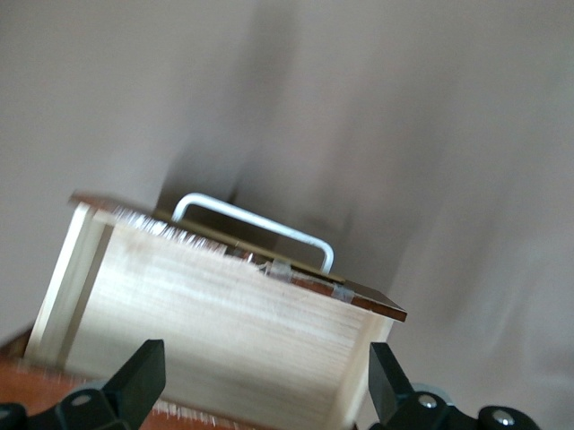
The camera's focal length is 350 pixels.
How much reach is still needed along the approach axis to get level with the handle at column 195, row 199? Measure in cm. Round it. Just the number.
21
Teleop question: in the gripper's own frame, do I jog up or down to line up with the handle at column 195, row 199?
up
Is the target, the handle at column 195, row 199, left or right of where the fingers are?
left
